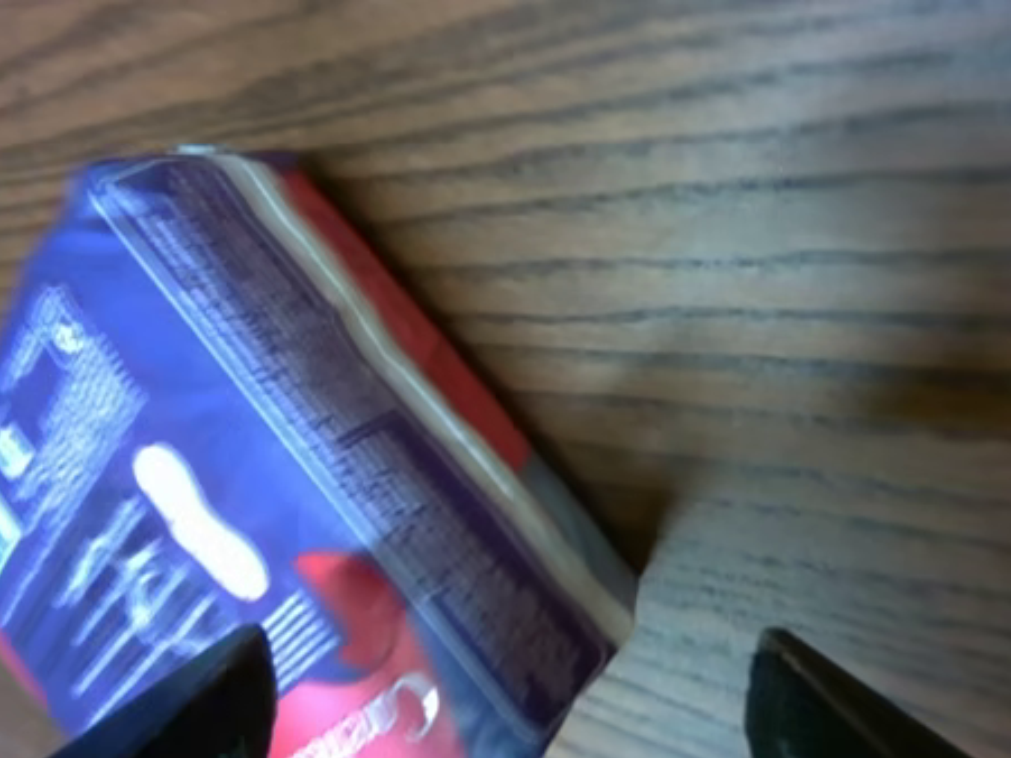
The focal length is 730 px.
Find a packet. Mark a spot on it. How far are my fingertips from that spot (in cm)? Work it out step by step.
Where the fingertips would meet: pixel (505, 667), depth ≈ 9.5 cm
Packet: pixel (240, 458), depth ≈ 11.0 cm
Forward = object depth - fingertip depth = 11.0 - 9.5 = 1.5 cm
Right of the fingertips ≈ -4.0 cm
Down from the fingertips ≈ -2.6 cm
Total distance = √(forward² + right² + down²) = √(1.5² + (-4.0)² + (-2.6)²) = 5.0 cm
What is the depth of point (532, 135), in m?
0.134
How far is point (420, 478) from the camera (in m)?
0.113
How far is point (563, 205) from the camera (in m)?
0.134
